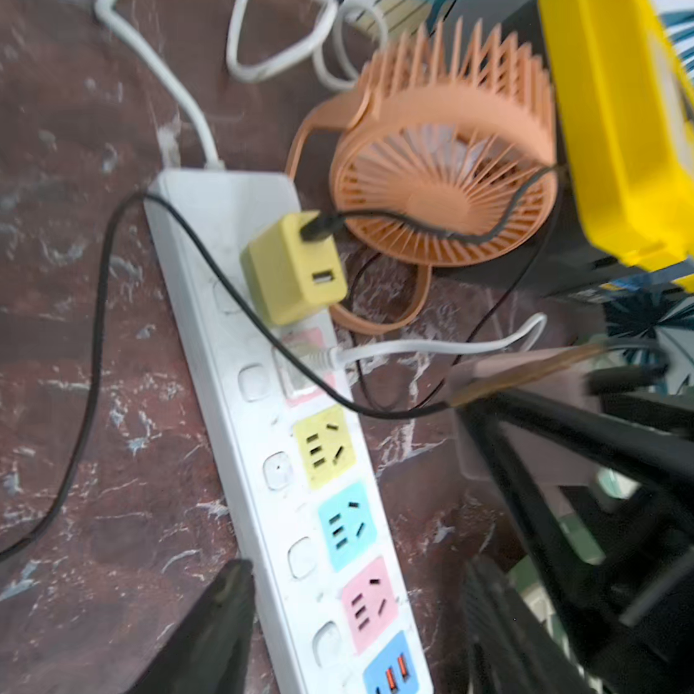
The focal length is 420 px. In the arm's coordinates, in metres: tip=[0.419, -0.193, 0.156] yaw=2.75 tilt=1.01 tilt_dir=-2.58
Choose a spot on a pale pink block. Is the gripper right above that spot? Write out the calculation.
Pale pink block: pixel (546, 432)
Where the gripper would land: (151, 522)
Error right in the image ≈ 0.060 m
Error up in the image ≈ 0.031 m
Image right, in the arm's axes = (cos(yaw), sin(yaw)) = (cos(2.75), sin(2.75)) = (-0.924, 0.382)
Image up, in the arm's axes = (-sin(yaw), cos(yaw)) = (-0.382, -0.924)
Move = error right × image right + error up × image up = 0.060 × (-0.924, 0.382) + 0.031 × (-0.382, -0.924) = (-0.067, -0.006) m
Target = tip + move = (0.419, -0.193) + (-0.067, -0.006) = (0.352, -0.199) m
Distance to move = √((-0.067)² + (-0.006)²) = 0.067 m
Lined up (within 0.02 m)? 0.067 ≥ 0.02, so no
